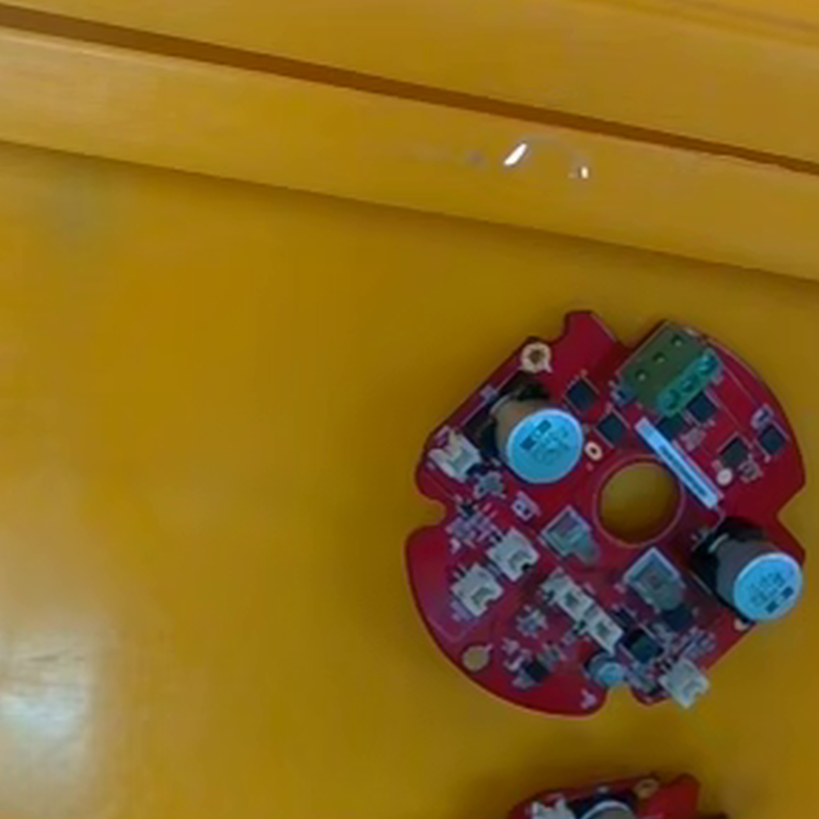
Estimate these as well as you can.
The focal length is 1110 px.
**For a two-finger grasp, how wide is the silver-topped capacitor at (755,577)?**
roughly 22 millimeters

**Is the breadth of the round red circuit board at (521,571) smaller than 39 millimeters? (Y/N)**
N

